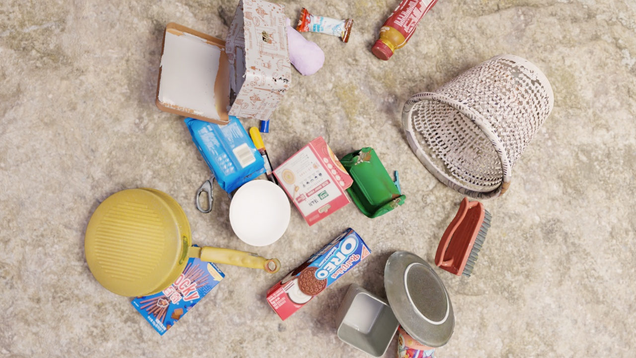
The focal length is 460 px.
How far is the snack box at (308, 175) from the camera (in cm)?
83.1
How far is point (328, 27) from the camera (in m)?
0.87
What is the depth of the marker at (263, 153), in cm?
87.3
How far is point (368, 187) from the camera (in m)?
0.80
